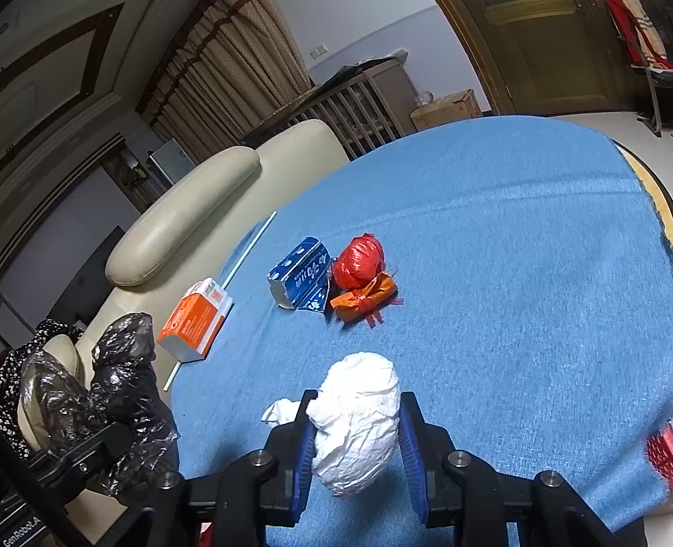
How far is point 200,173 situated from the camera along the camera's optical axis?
2.359 ft

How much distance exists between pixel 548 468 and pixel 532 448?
0.017 m

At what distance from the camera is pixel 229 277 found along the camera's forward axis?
25.72 inches

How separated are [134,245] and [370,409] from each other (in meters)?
0.698

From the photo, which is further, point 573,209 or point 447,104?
point 447,104

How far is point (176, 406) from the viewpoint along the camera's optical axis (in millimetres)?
402

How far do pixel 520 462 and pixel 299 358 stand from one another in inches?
9.59

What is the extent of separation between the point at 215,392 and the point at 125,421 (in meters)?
0.258

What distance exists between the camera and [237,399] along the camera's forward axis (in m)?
0.333

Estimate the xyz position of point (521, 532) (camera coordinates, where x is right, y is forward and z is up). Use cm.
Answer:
(4.9, 4.9, -6.7)

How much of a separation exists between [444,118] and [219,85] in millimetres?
2411

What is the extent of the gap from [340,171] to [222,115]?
308.7 centimetres

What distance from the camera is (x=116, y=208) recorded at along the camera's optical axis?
3146mm

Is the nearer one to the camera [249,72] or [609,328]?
[609,328]

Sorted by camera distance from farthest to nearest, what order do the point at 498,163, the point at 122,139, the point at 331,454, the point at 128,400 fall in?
the point at 122,139 → the point at 498,163 → the point at 128,400 → the point at 331,454

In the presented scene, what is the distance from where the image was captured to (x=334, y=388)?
0.346 ft

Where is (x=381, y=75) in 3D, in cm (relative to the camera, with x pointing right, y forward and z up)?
(28.7, 184.3, 139.8)

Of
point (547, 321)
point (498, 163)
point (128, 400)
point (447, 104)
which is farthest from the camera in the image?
point (447, 104)

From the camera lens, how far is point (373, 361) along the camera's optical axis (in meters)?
0.112

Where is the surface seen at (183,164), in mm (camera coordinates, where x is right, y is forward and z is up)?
(-1997, 3549, 1476)

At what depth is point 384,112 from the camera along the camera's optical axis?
192.2cm

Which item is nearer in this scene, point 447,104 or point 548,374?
point 548,374

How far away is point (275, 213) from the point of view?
832 millimetres
